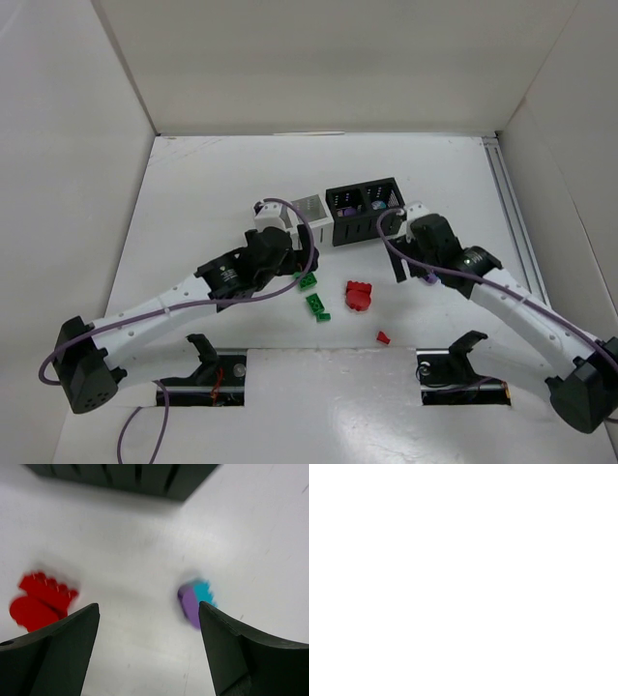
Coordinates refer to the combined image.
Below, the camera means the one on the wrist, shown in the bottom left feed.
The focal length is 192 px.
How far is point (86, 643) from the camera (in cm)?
12.0
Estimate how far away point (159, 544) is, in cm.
26.6
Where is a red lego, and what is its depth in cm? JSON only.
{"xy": [41, 601], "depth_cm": 23.0}
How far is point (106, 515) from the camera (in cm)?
25.4
